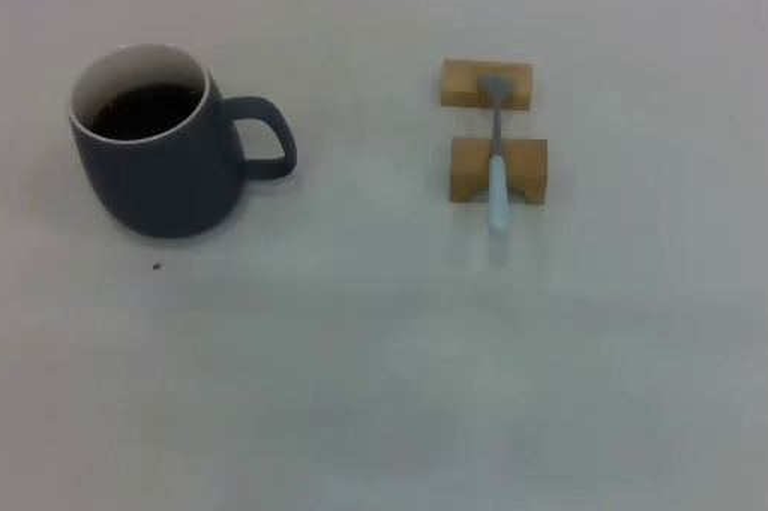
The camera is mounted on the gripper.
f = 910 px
Hey, how wide's the cup?
1: 9.4 centimeters
2: 17.5 centimeters
1

Estimate the distance between the camera and the cup.
1: 96.4 centimeters
2: 53.1 centimeters
2

